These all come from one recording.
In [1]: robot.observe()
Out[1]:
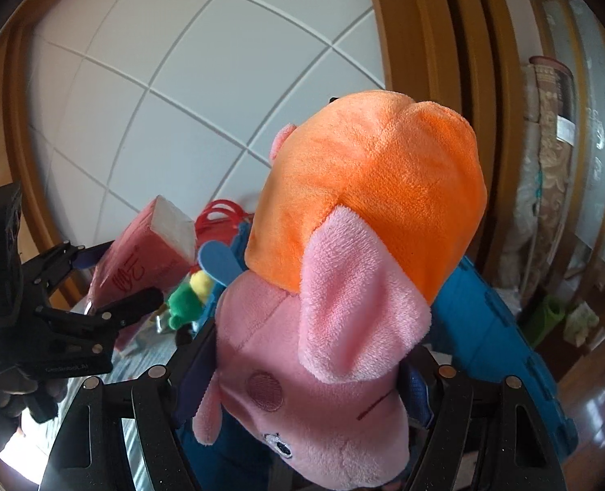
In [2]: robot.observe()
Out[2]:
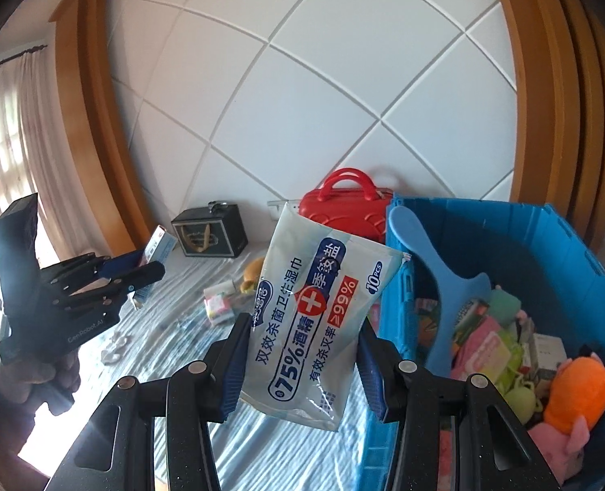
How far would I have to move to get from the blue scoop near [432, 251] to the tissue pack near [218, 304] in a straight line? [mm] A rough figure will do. Approx. 577 millimeters.
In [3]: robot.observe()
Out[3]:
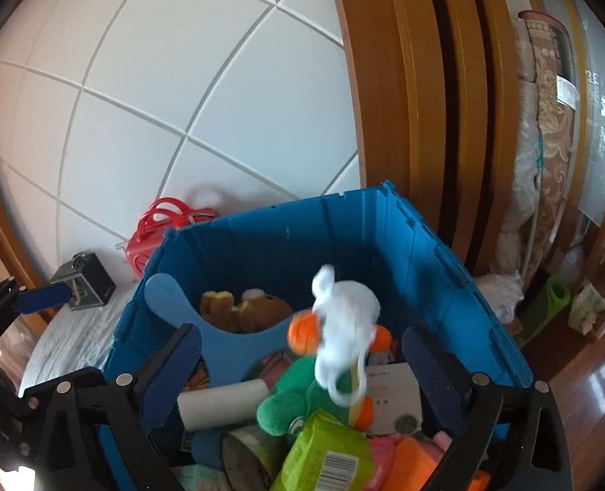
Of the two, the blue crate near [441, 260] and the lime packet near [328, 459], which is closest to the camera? The lime packet.
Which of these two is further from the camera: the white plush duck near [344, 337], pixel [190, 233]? Pixel [190, 233].
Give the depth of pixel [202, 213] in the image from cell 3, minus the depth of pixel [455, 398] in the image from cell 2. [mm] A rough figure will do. 550 millimeters.
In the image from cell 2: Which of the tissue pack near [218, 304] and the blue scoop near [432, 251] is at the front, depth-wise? The blue scoop.
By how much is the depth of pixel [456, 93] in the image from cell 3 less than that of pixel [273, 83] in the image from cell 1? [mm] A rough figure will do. 179 millimeters.
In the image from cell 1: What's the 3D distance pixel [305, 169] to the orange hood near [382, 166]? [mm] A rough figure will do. Approx. 29 millimeters.
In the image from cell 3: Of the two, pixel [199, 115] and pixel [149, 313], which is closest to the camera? Pixel [149, 313].
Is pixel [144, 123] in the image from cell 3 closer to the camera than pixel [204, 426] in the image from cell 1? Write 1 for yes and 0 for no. 0
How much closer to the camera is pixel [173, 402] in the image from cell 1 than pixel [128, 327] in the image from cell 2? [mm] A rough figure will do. 629 millimeters.
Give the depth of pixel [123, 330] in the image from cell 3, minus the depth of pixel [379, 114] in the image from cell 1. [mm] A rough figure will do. 148 millimeters.
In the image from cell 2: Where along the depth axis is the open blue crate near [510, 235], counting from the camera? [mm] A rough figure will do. Approx. 434 millimeters.
